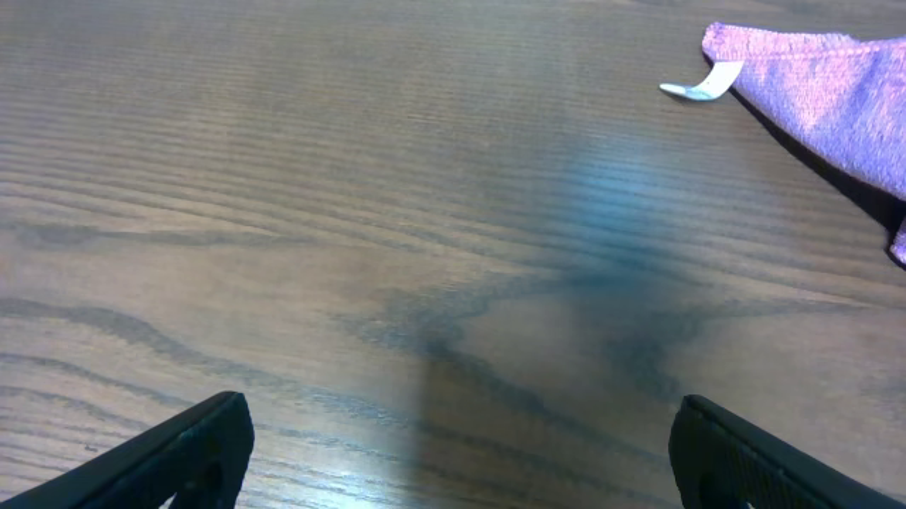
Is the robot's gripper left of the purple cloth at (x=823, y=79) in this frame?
yes

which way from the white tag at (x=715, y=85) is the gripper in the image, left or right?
left

